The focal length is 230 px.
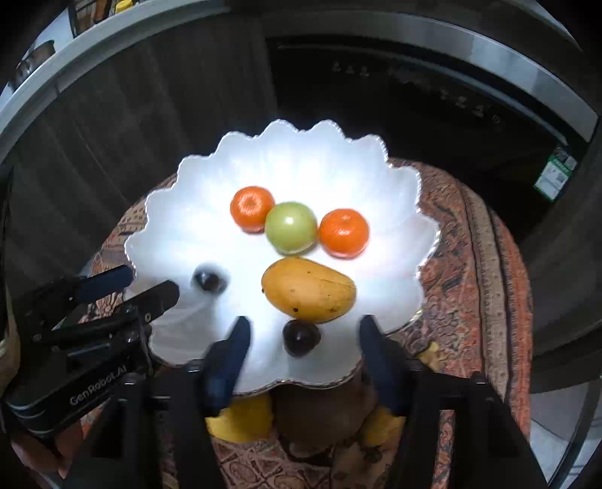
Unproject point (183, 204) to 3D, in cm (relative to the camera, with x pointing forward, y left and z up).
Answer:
(23.9, 14.1, 6.4)

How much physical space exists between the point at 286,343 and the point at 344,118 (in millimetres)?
413

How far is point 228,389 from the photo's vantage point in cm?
7.5

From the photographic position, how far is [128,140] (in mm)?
291

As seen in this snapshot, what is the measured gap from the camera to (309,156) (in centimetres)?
25.7

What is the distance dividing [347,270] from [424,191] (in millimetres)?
161

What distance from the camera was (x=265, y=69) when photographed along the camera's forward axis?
38.4cm

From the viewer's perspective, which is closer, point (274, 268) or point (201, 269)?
point (274, 268)

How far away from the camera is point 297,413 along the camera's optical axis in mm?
128

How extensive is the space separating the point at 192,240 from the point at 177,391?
208 millimetres

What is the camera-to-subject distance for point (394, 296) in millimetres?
158

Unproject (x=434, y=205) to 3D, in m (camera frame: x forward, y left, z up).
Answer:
(0.250, -0.161, 0.066)

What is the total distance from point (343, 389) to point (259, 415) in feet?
0.194

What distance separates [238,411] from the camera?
0.124 m

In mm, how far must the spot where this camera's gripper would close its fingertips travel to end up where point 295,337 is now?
35

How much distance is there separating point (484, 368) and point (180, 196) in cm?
36.9

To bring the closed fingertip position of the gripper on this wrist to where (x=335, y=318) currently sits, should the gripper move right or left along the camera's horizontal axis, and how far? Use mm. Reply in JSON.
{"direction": "right", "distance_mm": 23}

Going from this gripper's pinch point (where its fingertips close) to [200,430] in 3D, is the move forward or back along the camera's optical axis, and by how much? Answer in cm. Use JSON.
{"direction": "back", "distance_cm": 8.3}

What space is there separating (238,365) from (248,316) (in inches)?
4.52

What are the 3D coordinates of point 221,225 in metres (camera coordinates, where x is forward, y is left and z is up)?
(0.254, 0.095, 0.038)

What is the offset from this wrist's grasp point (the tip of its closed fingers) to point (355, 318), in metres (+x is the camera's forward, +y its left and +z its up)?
(0.044, -0.039, -0.010)

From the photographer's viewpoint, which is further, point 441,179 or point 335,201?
point 441,179

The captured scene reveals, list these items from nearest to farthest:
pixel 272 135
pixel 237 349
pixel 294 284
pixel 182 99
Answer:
pixel 237 349 < pixel 294 284 < pixel 272 135 < pixel 182 99

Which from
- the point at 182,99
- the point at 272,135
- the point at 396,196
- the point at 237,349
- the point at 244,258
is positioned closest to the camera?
the point at 237,349

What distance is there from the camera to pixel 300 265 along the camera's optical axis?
0.594 feet

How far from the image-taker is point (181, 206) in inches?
9.35

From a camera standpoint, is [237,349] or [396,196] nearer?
[237,349]
